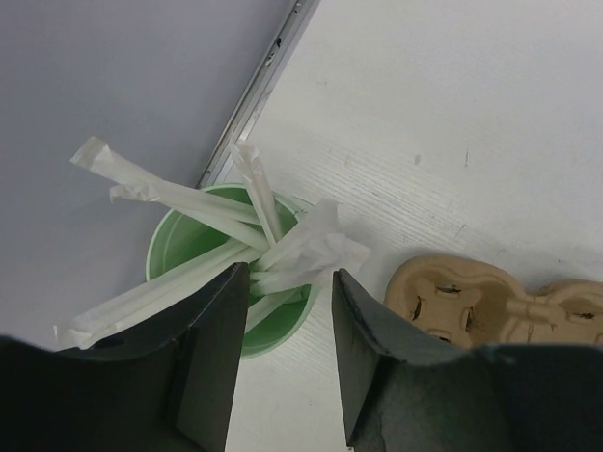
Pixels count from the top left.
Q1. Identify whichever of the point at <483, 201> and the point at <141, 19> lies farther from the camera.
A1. The point at <483, 201> is the farther one.

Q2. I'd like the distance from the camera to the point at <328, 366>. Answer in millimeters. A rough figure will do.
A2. Its depth is about 369 millimetres.

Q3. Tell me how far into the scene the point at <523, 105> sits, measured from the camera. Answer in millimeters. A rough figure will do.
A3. Roughly 336 millimetres from the viewpoint.

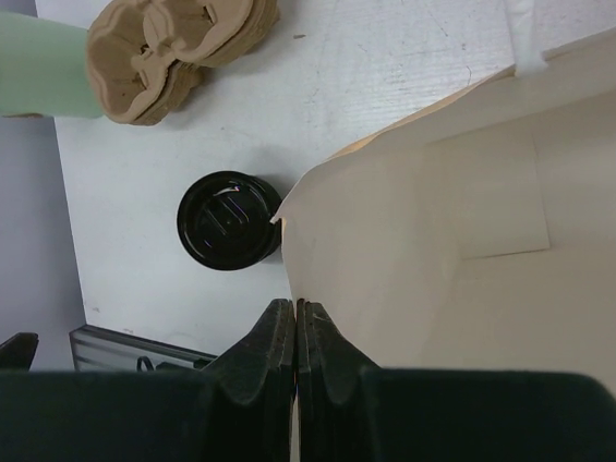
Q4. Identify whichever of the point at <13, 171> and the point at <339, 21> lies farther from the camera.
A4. The point at <13, 171> is the farther one.

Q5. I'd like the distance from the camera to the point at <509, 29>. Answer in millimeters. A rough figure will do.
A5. Its depth is about 312 millimetres.

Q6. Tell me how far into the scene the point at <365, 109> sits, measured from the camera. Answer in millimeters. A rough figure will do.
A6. Roughly 378 millimetres from the viewpoint.

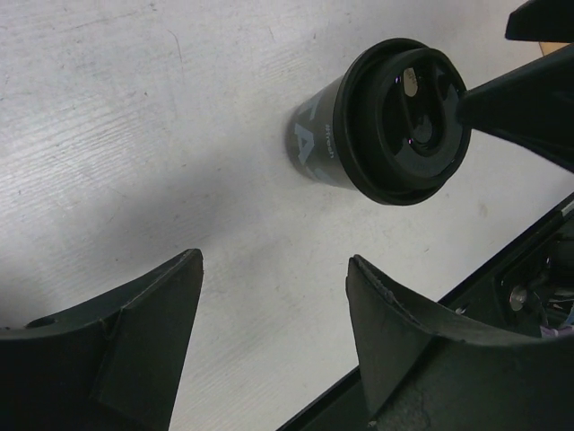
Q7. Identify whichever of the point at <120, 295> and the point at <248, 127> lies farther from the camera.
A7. The point at <248, 127> is the farther one.

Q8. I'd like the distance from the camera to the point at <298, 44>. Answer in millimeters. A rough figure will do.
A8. Its depth is about 260 millimetres.

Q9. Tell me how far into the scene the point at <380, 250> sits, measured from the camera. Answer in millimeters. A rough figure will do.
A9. Roughly 311 millimetres from the viewpoint.

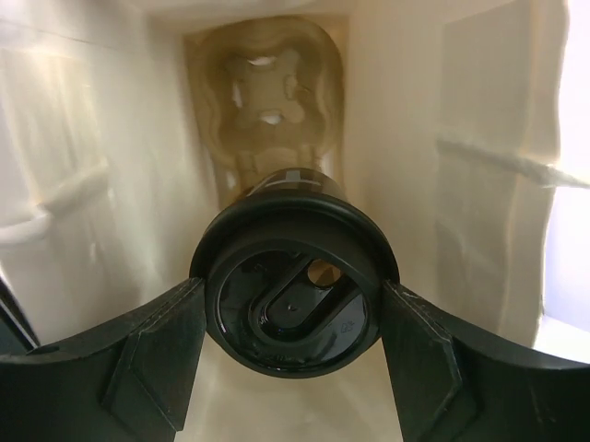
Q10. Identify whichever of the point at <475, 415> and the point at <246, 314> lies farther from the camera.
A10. The point at <246, 314> is the farther one.

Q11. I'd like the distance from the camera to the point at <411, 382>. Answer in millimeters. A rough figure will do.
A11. Its depth is about 94 millimetres.

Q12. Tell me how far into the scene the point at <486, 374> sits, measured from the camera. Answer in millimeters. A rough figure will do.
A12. Roughly 58 millimetres from the viewpoint.

